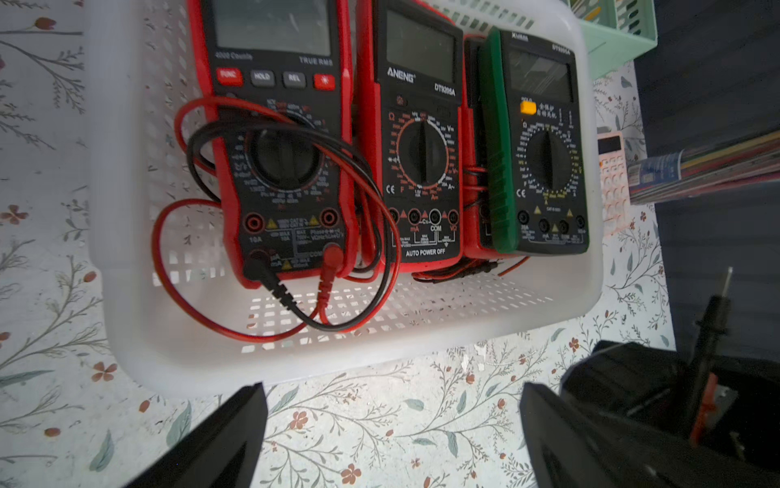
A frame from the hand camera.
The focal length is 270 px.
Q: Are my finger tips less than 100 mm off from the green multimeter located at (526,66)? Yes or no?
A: No
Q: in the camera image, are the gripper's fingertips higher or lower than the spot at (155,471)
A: Higher
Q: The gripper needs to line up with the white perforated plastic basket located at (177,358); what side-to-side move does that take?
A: Left: 10.3 cm
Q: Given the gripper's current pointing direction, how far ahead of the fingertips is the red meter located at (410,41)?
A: 17.3 cm
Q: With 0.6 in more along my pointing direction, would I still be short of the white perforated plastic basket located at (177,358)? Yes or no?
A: Yes
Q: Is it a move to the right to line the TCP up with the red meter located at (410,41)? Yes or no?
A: Yes
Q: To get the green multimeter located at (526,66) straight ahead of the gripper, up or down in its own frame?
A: Up
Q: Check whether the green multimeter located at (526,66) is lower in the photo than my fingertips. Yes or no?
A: No
